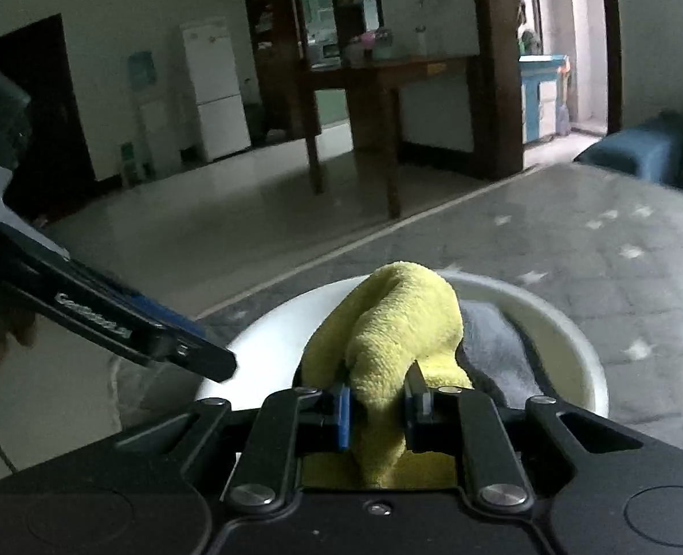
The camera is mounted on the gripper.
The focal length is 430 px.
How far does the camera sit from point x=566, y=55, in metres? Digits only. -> 3.06
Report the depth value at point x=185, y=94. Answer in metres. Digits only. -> 3.78
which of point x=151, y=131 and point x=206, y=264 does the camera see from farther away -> point x=151, y=131
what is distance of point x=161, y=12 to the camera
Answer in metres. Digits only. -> 3.40
